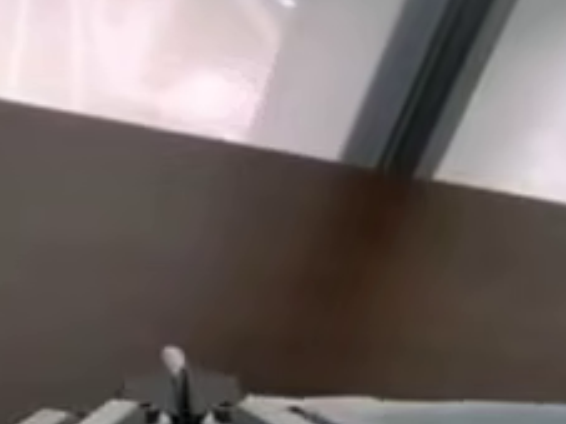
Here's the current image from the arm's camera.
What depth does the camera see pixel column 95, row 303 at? It's roughly 37.4 cm from the lens.
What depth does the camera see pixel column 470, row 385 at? It's roughly 41.8 cm from the lens.
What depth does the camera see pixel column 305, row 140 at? It's roughly 78.9 cm from the lens.
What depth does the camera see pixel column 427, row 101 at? It's roughly 78.8 cm from the lens.
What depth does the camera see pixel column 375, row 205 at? It's roughly 53.5 cm from the lens.
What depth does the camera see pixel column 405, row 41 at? It's roughly 75.6 cm from the lens.
